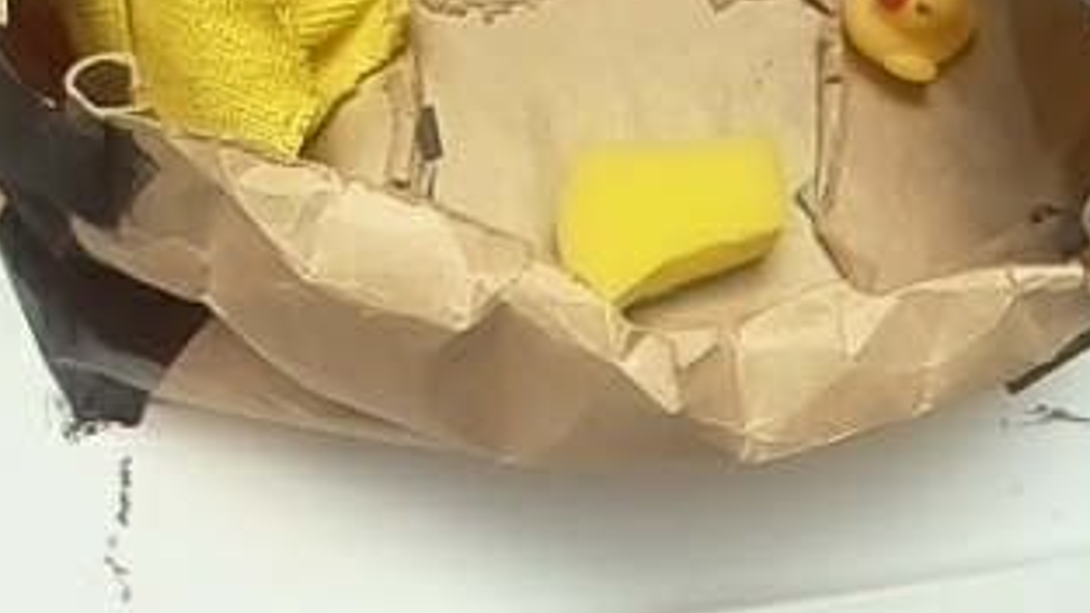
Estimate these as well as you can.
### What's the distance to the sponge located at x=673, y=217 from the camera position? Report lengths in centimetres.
Approx. 26.6 cm.

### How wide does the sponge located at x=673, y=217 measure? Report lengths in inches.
Approx. 1.4 in.

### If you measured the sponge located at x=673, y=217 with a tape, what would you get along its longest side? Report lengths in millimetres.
Approx. 54 mm.

